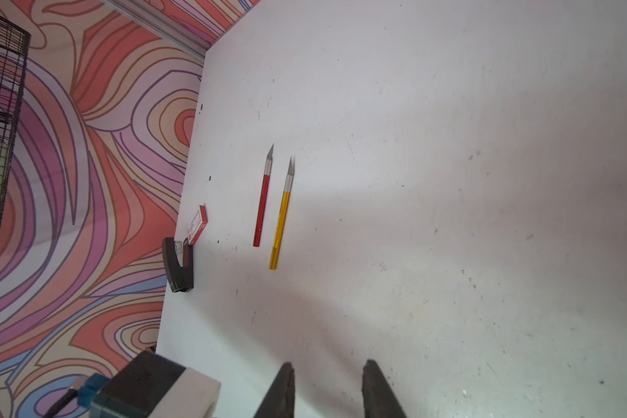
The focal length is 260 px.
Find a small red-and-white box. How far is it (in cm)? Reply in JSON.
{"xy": [197, 225], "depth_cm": 49.5}
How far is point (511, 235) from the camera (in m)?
0.167
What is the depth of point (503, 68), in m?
0.183
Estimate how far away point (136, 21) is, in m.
0.565
